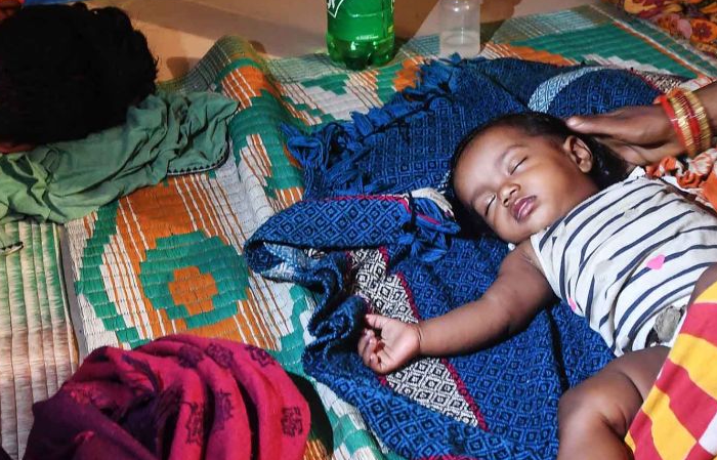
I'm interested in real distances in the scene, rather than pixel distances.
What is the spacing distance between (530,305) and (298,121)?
2.46 ft

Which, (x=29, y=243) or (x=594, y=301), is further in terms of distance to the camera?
(x=29, y=243)

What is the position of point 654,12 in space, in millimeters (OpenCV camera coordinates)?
(709, -520, 2635)

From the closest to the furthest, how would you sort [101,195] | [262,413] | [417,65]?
[262,413]
[101,195]
[417,65]

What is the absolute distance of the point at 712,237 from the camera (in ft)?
5.23

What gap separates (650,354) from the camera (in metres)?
1.45

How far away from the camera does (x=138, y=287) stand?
6.04 feet

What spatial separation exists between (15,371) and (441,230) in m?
0.69

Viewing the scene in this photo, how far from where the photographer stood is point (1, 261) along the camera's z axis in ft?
6.33

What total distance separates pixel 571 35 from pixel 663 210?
1048mm

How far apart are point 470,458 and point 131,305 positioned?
0.62 metres

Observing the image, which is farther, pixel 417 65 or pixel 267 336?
pixel 417 65

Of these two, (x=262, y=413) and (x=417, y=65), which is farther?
(x=417, y=65)

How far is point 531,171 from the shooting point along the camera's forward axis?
1.73 metres

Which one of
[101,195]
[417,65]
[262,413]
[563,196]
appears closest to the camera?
[262,413]

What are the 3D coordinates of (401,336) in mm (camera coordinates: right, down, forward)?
(62, 152, 1624)

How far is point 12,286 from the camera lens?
1.87 meters

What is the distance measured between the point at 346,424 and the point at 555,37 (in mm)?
1349

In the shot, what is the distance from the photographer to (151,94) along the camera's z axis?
2.24 m

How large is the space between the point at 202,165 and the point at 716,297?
113 centimetres

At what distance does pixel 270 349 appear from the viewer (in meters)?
1.71

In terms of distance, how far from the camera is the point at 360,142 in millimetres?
2106

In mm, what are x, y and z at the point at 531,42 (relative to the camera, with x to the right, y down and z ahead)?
(401, -435, 2568)
